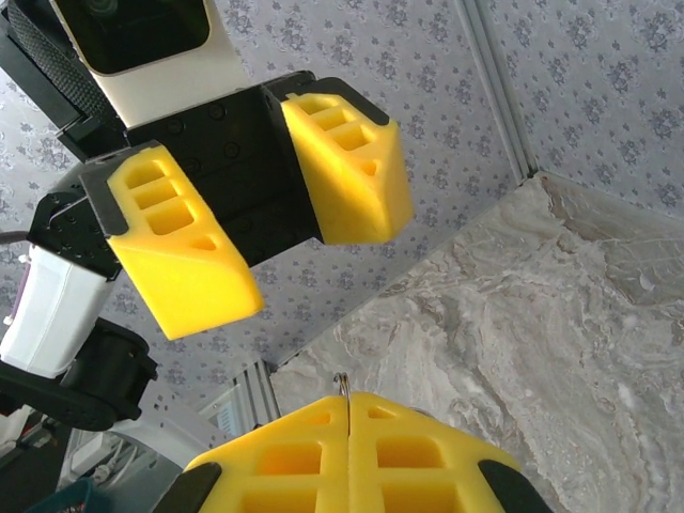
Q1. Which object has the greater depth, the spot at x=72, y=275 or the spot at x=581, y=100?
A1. The spot at x=581, y=100.

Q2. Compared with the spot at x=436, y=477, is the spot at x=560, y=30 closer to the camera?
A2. No.

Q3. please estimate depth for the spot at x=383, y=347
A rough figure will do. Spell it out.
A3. Seventy-seven centimetres.

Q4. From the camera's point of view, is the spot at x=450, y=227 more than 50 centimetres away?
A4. Yes.

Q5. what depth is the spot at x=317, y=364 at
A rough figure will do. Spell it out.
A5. Eighty-three centimetres.

